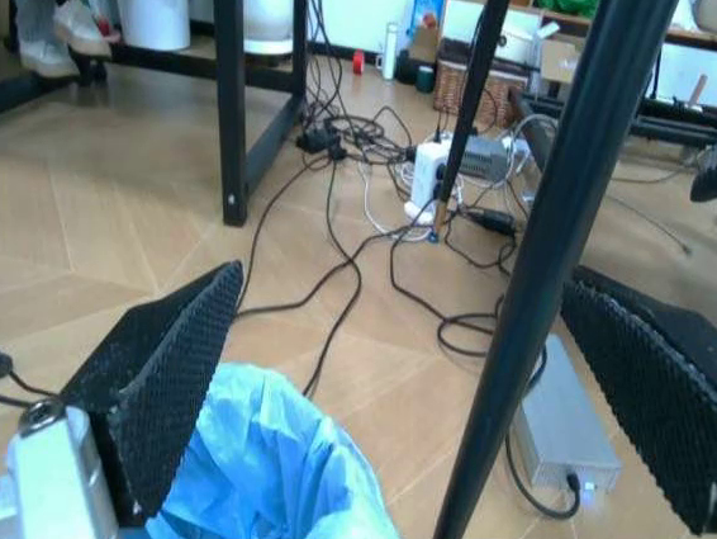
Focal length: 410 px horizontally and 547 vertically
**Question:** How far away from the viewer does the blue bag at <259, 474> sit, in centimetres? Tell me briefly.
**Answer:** About 38 cm.

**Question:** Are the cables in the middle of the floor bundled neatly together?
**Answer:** No, they are tangled.

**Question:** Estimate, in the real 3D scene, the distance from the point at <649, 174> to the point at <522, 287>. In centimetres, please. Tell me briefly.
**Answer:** They're about 185 cm apart.

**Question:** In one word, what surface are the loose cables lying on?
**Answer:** Floor

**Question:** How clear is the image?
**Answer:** The scene is well lit, but the picture is a little soft and lacks fine detail.

